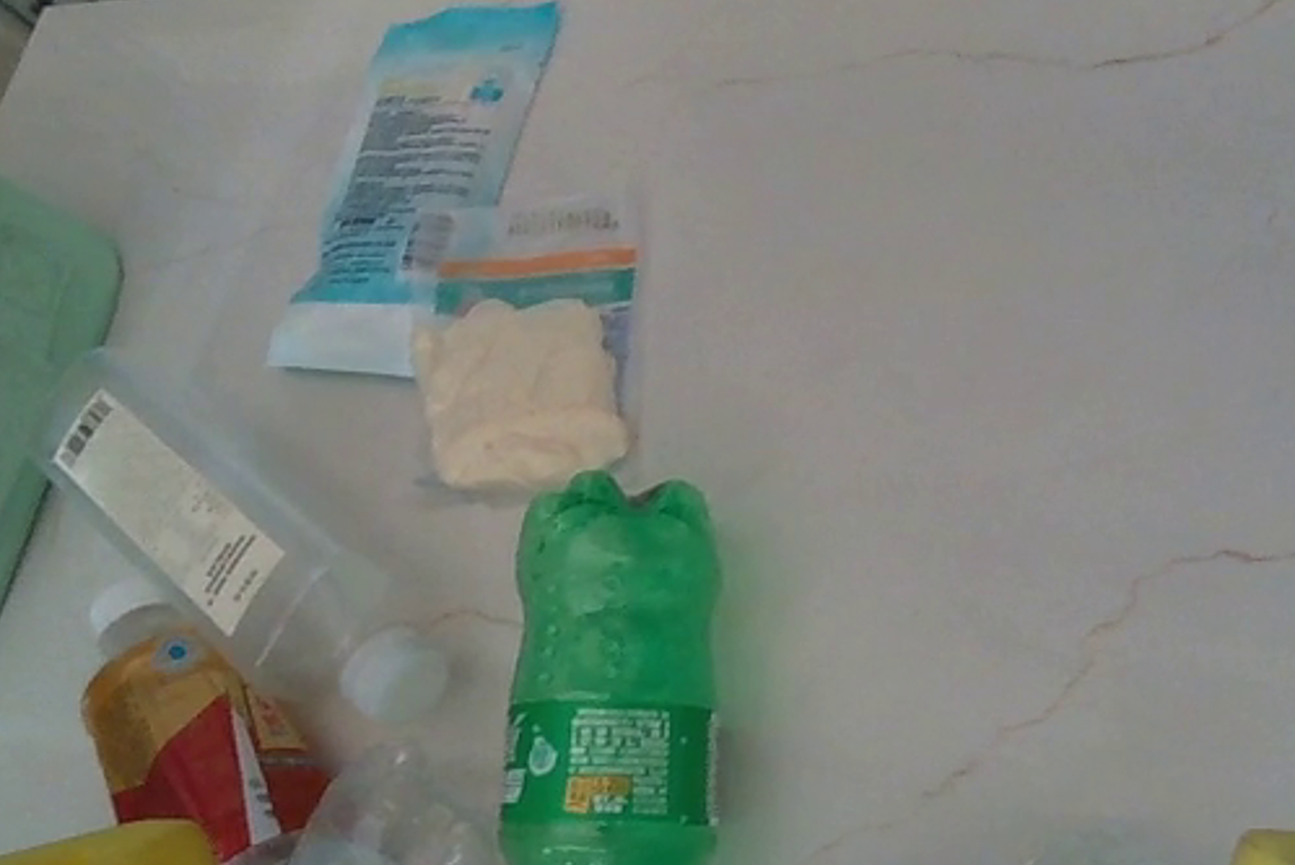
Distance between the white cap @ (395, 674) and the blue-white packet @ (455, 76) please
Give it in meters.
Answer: 0.262 m
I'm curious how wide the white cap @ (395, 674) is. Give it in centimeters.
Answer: 3.1 cm
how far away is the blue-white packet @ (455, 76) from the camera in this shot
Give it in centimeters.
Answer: 43.2 cm
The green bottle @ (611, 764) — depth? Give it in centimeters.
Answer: 26.4 cm
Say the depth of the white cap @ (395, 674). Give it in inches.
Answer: 12.5 in
